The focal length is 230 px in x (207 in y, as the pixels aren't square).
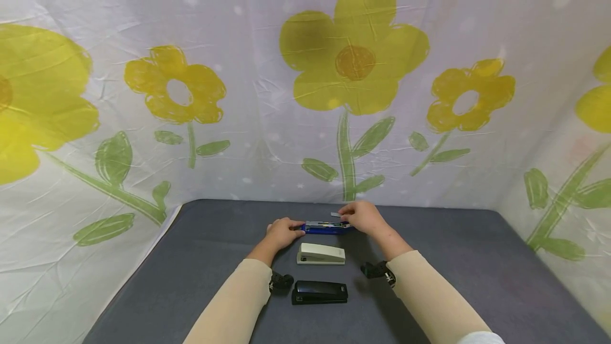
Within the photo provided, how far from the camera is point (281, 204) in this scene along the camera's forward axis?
0.752 meters

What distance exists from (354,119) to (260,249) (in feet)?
1.250

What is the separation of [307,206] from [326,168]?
7.21 inches

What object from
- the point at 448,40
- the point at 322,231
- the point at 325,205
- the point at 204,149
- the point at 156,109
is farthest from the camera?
the point at 325,205

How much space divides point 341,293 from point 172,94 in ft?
1.947

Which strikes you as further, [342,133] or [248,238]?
[248,238]

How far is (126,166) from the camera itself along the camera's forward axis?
0.492 meters

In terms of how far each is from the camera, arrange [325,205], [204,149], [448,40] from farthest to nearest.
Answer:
[325,205] → [204,149] → [448,40]

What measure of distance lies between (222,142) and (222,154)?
0.045 m

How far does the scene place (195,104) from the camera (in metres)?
0.500

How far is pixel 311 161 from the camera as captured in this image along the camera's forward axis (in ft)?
2.028

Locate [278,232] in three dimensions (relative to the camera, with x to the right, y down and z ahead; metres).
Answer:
(-0.079, 0.164, 0.562)

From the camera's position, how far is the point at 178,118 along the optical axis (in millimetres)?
522

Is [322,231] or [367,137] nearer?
[367,137]

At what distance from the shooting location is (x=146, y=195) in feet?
1.889

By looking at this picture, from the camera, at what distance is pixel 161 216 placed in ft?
2.054

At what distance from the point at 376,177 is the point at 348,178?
0.082 metres

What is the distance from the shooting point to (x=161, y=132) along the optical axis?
1.754 ft

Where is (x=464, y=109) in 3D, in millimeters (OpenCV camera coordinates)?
(345, -157, 516)

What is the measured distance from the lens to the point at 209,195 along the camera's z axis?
73.0 cm

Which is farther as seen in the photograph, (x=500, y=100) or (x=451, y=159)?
(x=451, y=159)

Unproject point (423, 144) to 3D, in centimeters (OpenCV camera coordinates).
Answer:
(28.7, -8.0, 58.6)

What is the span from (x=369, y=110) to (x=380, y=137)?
0.295 ft
